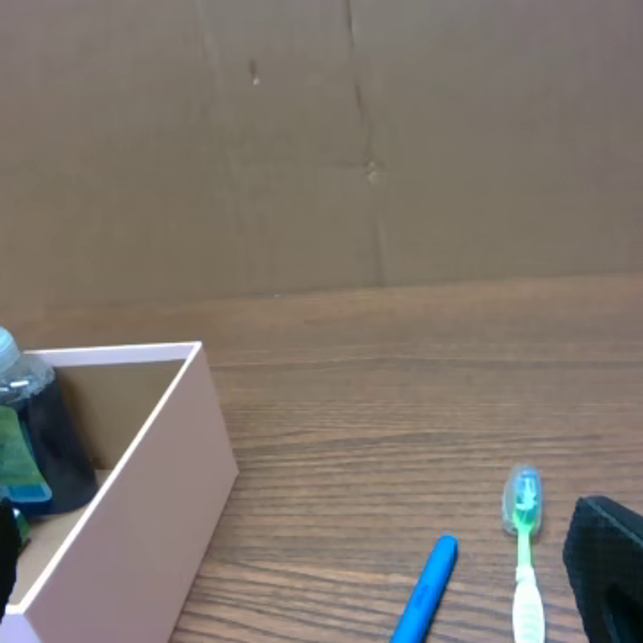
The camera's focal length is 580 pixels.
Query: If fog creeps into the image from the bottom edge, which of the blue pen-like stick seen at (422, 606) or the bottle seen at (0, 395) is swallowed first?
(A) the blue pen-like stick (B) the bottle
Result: (A) the blue pen-like stick
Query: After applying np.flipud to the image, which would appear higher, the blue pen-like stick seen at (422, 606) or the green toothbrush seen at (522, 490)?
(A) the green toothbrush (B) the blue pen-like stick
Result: (B) the blue pen-like stick
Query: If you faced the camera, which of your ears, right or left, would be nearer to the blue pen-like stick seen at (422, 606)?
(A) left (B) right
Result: (A) left
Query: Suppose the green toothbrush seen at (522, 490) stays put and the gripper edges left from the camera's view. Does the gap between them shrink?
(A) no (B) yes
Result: (A) no
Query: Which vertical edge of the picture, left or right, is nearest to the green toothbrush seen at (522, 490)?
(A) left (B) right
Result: (B) right
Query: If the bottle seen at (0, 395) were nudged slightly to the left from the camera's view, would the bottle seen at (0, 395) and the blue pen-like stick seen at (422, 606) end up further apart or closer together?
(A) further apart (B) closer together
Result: (A) further apart
